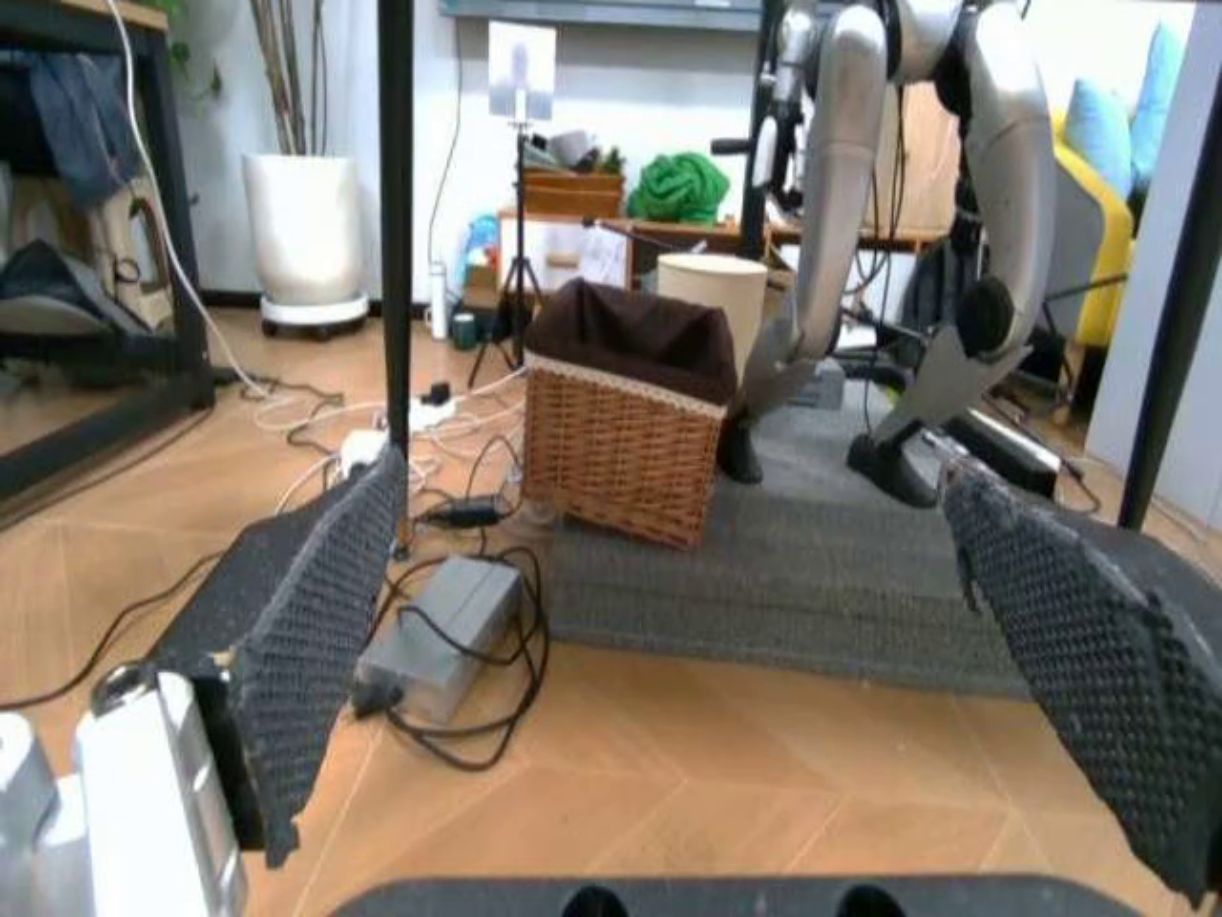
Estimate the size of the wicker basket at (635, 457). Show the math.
Actual span ≈ 28.9 cm
Edge pixels: (526, 427), (712, 479)
Apparent span = √((712 - 526)² + (479 - 427)²) = 193 px
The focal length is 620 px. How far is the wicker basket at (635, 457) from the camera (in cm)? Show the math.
Depth = focal length × actual span / apparent span = 620 × 28.9 / 193 = 92.8 cm
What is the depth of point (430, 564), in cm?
111.8
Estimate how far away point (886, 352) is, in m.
2.036
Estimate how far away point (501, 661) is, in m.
0.867
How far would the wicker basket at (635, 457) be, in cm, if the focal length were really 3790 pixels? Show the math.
Depth = focal length × actual span / apparent span = 3790 × 28.9 / 193 = 567.5 cm
